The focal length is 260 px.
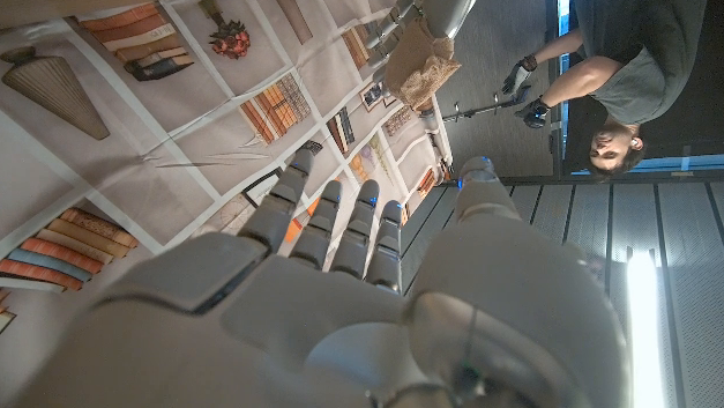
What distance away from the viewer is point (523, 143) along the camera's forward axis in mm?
1944

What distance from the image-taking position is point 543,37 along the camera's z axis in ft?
5.199

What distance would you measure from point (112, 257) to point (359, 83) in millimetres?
749

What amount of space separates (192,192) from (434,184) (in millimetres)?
967

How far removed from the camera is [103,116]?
469 mm

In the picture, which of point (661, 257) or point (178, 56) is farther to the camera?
point (661, 257)

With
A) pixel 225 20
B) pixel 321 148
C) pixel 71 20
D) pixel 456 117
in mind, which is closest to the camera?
pixel 71 20

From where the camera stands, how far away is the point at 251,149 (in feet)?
2.081

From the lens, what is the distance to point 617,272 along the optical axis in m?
1.243

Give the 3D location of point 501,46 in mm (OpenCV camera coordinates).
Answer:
(926, -957, 1720)

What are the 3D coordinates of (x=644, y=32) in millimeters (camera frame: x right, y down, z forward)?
(987, -549, 898)

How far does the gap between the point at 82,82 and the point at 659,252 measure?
2.149 metres

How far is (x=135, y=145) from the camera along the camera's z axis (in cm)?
50.4

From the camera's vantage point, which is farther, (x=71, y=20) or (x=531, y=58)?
(x=531, y=58)

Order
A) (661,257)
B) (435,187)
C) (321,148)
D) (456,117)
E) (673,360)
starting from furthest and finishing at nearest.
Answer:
(435,187)
(456,117)
(661,257)
(673,360)
(321,148)

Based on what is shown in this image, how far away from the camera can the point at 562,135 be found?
69.96 inches

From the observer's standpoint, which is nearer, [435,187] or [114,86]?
[114,86]

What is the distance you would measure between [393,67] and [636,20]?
3.886 ft

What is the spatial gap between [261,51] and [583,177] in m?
2.198

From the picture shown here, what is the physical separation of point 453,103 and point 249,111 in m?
1.833

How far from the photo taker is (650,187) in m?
1.575

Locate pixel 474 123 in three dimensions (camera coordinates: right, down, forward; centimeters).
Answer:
(89.7, -59.3, 206.2)

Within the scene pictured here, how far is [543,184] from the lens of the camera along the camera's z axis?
6.430 ft
